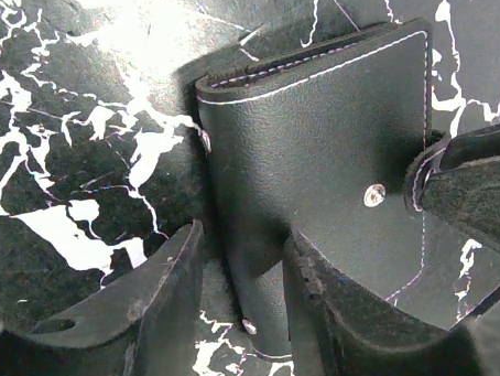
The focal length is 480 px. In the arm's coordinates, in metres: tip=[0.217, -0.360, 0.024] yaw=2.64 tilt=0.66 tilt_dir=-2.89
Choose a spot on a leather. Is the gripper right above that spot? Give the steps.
Leather: at (315, 119)
Where the gripper would land: (239, 233)
Error right in the image: about 0.018 m
Error up in the image: about 0.038 m
Image right, in the arm's axes = (cos(yaw), sin(yaw)) = (cos(2.64), sin(2.64)) = (-0.877, 0.481)
Image up, in the arm's axes = (-sin(yaw), cos(yaw)) = (-0.481, -0.877)
Move = error right * image right + error up * image up = 0.018 * (-0.877, 0.481) + 0.038 * (-0.481, -0.877) = (-0.034, -0.025) m
New position = tip + move = (0.217, -0.360) + (-0.034, -0.025) = (0.183, -0.385) m
Length of the move = sqrt((-0.034)^2 + (-0.025)^2) = 0.042 m
Lined up (within 0.02 m)? 0.042 >= 0.02, so no
